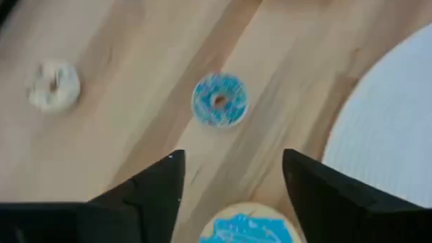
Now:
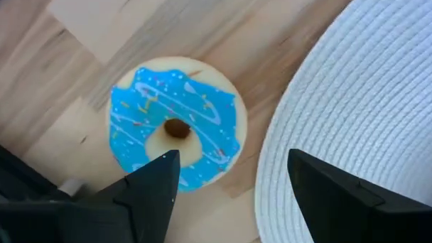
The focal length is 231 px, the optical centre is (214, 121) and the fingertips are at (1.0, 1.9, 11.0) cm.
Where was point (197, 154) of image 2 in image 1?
out of view
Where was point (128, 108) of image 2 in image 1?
out of view
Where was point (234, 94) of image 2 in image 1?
[282, 219]
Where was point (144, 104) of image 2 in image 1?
out of view
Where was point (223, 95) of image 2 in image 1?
[276, 223]
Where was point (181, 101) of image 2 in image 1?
[250, 235]
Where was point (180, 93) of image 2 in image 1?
[247, 229]
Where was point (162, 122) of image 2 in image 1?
out of view
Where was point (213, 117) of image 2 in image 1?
[275, 240]
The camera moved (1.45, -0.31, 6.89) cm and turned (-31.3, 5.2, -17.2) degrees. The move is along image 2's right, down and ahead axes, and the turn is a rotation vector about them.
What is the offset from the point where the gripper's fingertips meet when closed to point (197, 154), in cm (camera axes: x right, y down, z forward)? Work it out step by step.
Match in image 1: out of view, so can't triangulate
Depth by eye: about 12.8 cm
Right of the camera = (x - centre x) * depth / focal length = (197 - 214) * 12.8 / 231 = -0.9 cm
Down from the camera = (y - centre y) * depth / focal length = (154 - 121) * 12.8 / 231 = 1.8 cm
Offset = (right, down, depth) - fingertips = (-0.9, 1.8, 12.8) - (1.0, 1.9, 11.0) = (-1.9, -0.1, 1.8) cm
Would the fingertips close on that exact spot? no
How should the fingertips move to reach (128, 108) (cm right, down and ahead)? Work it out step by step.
Match in image 1: out of view, so can't triangulate
Depth by eye: about 11.8 cm
Right of the camera = (x - centre x) * depth / focal length = (128 - 214) * 11.8 / 231 = -4.4 cm
Down from the camera = (y - centre y) * depth / focal length = (108 - 121) * 11.8 / 231 = -0.7 cm
Offset = (right, down, depth) - fingertips = (-4.4, -0.7, 11.8) - (1.0, 1.9, 11.0) = (-5.4, -2.6, 0.8) cm
Would the fingertips close on that exact spot? no
